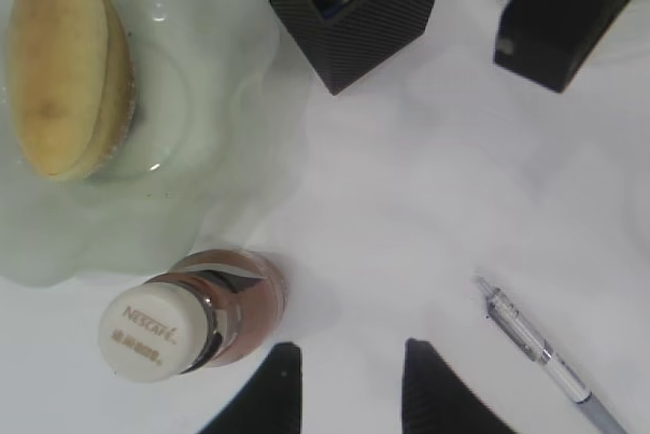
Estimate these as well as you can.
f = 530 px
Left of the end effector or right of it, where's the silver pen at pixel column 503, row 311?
Right

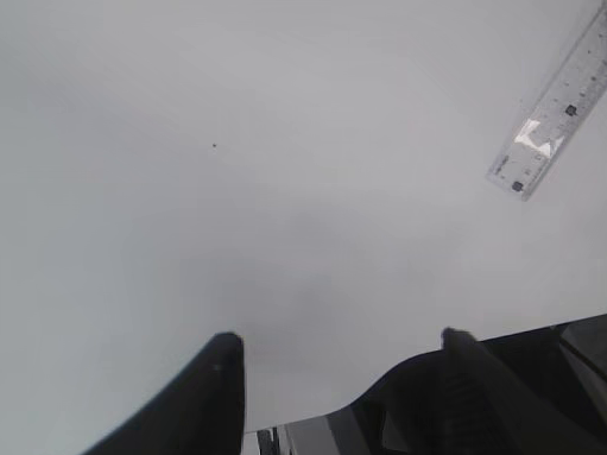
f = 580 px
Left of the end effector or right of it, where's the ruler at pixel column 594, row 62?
Right

